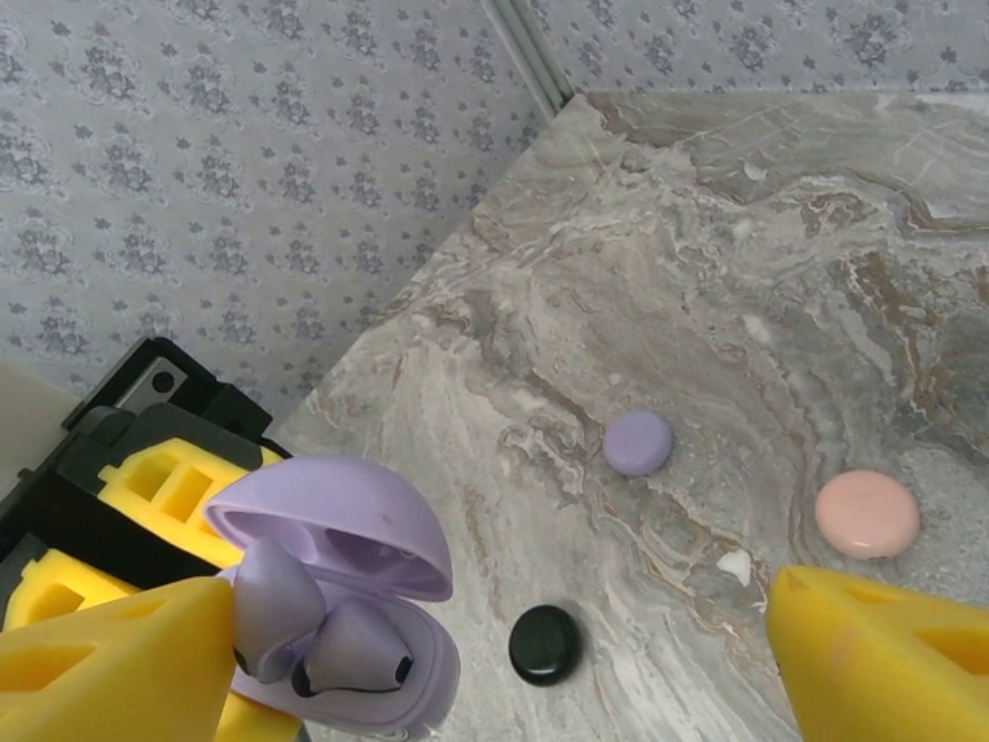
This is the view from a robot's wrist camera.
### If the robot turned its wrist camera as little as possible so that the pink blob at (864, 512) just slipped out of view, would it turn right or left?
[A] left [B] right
[A] left

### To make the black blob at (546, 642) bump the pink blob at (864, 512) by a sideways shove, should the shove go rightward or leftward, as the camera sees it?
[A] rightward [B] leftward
[A] rightward

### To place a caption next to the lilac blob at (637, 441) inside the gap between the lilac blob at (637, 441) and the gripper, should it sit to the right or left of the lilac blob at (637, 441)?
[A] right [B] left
[B] left

